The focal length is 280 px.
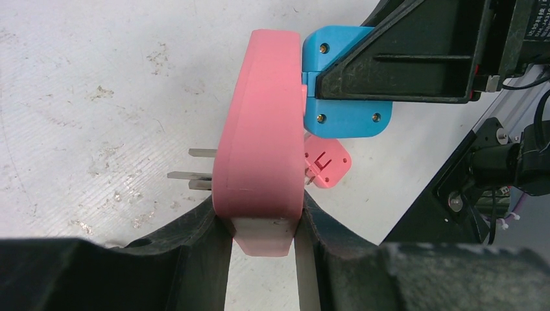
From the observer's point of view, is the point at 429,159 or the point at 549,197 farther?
the point at 549,197

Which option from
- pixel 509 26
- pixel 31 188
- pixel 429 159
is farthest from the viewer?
pixel 429 159

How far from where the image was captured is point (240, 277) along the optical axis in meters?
0.309

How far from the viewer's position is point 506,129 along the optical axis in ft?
1.624

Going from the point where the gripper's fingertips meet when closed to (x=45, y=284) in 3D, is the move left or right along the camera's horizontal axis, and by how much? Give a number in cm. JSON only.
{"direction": "left", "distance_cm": 2.1}

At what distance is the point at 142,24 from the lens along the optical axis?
30.2cm

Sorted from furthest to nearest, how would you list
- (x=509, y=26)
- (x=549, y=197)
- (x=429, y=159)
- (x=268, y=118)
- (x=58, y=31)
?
(x=549, y=197), (x=429, y=159), (x=58, y=31), (x=509, y=26), (x=268, y=118)

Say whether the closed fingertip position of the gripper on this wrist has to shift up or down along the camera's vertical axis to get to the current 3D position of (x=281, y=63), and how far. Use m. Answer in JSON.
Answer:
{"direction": "up", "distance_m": 0.064}

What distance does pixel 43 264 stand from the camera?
0.106ft

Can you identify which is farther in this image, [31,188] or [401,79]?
[31,188]

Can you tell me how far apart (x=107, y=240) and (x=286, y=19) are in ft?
1.084

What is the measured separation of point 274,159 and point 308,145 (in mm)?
249

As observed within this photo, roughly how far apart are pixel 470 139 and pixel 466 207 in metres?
0.112

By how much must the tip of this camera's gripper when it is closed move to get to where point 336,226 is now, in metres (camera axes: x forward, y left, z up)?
(-0.059, -0.025, -0.005)

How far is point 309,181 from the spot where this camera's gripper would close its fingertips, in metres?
0.199

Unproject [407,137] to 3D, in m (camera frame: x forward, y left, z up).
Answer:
(0.414, -0.199, 0.032)

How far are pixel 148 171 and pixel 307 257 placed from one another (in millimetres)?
253

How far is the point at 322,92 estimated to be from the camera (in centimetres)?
15.7

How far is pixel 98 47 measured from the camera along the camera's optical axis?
28.5cm

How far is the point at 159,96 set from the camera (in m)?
0.300

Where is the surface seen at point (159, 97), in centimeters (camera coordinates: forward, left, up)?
(30.0, 12.2, 6.6)

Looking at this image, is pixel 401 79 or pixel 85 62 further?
pixel 85 62

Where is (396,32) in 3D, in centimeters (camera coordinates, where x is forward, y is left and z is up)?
(15.0, -6.6, 6.8)

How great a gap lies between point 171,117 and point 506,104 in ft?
1.880

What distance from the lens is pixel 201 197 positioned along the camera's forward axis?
0.304 meters

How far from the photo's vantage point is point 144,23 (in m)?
0.303

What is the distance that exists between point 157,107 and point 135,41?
0.247ft
